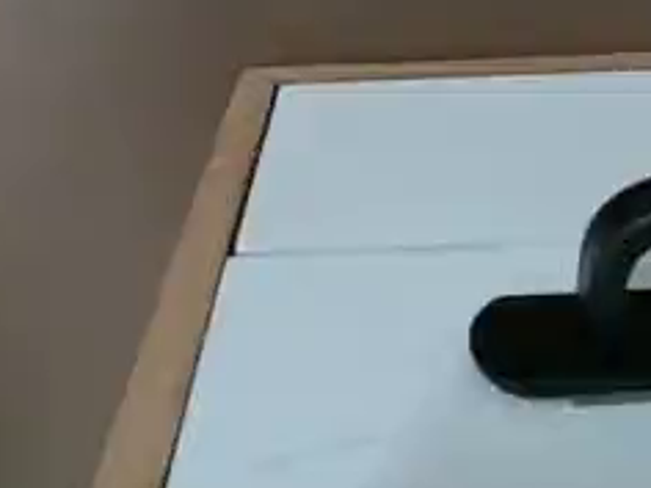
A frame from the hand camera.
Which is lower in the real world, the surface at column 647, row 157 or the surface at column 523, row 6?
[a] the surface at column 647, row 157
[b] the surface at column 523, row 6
[b]
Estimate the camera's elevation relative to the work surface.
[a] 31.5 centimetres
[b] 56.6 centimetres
[a]
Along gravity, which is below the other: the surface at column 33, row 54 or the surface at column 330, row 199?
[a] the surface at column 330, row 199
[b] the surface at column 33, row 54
[b]
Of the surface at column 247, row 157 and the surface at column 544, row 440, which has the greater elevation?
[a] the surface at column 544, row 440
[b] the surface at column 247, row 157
[a]
